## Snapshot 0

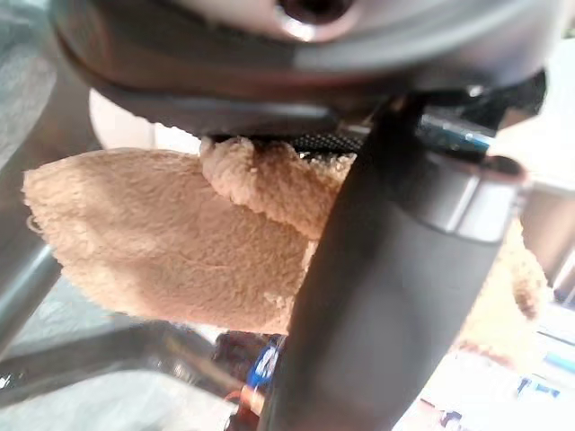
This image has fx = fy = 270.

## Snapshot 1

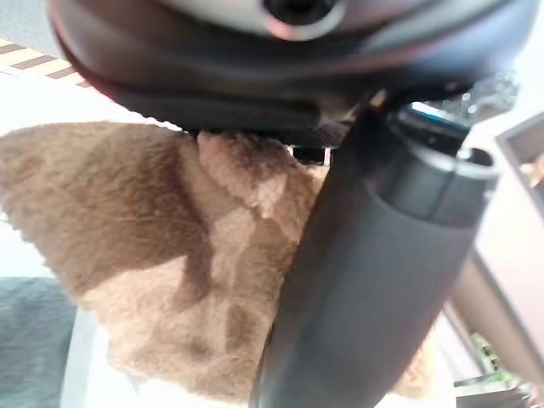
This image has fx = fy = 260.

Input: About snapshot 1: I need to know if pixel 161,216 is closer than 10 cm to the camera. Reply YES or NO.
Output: YES
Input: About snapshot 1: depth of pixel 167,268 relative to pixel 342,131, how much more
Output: 2.3 cm
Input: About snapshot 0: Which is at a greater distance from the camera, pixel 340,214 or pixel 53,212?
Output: pixel 53,212
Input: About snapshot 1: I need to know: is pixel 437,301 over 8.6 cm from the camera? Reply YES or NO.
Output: NO
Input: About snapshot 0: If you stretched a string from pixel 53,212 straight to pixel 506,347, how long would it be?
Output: 16.3 cm
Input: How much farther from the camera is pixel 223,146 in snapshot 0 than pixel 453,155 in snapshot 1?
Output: 2.6 cm
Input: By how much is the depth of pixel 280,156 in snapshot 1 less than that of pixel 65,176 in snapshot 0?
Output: 2.1 cm
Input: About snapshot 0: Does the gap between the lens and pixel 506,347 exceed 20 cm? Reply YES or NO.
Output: NO
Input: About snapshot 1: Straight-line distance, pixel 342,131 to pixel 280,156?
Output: 2.2 cm
